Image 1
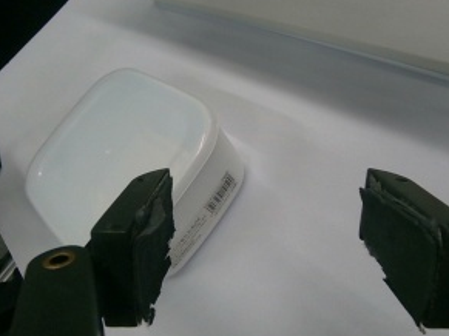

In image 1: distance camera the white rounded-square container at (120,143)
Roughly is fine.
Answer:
208 mm
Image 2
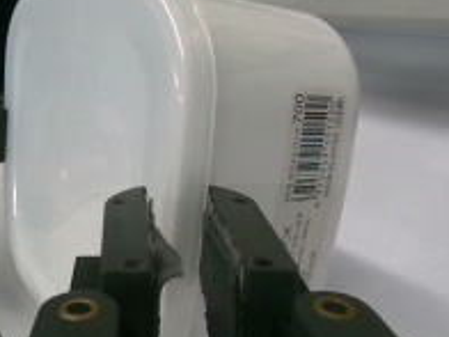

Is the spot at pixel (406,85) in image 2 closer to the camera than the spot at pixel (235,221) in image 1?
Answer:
no
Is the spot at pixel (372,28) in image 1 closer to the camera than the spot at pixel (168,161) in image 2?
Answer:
no
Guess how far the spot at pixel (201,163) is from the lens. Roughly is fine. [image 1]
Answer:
181 mm
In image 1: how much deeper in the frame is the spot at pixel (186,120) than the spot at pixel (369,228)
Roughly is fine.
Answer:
96 mm
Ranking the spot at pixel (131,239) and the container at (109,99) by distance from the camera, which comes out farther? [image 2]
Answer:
the container at (109,99)
